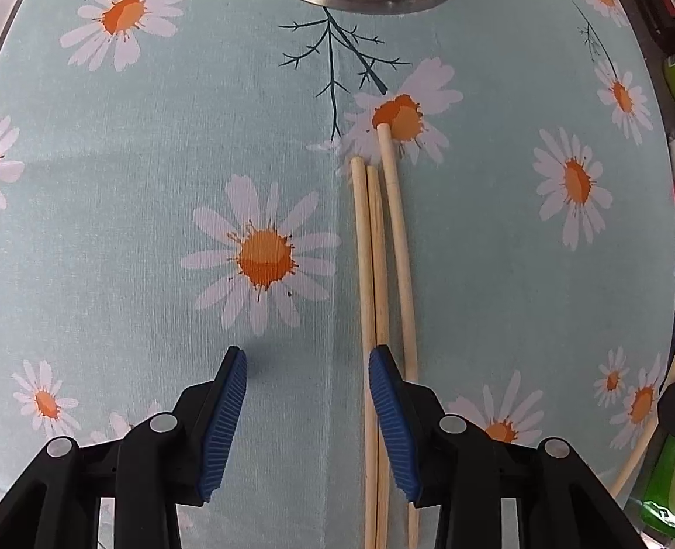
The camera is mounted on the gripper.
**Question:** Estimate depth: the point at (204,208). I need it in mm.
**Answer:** 121 mm

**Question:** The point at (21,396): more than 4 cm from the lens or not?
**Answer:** yes

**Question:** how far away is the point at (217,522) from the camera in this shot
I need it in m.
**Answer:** 0.124 m

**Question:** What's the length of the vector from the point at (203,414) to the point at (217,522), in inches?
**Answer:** 3.4 in

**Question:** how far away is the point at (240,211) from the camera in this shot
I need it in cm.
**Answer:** 12.4 cm

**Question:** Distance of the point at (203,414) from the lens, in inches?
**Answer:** 3.2 in

